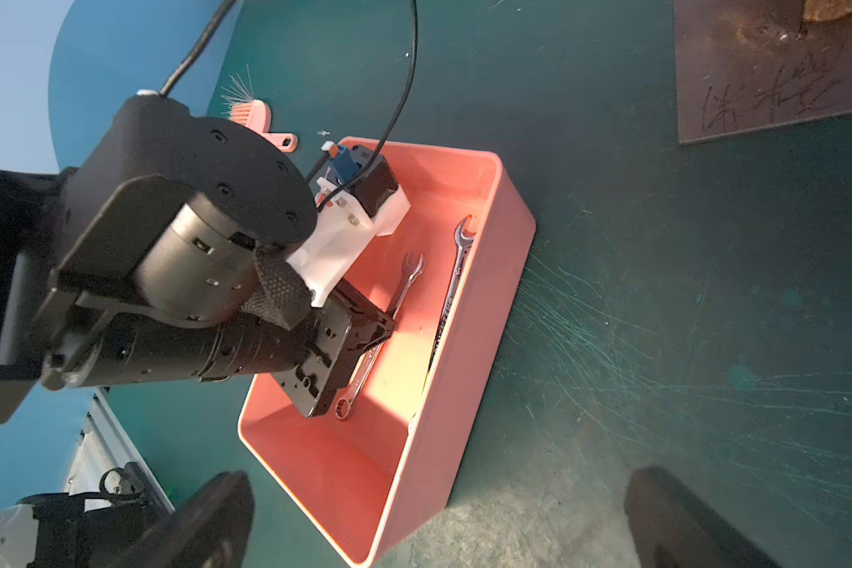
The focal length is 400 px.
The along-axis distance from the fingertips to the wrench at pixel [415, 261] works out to 26.3 centimetres.
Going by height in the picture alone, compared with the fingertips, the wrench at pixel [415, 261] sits higher.
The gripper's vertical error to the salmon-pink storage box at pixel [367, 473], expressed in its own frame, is 17.9 centimetres down.
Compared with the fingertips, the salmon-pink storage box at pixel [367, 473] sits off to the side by 4.7 centimetres left.
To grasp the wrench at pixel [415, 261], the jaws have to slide left.
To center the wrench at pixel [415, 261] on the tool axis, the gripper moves 1.2 centimetres left and 5.9 centimetres down.
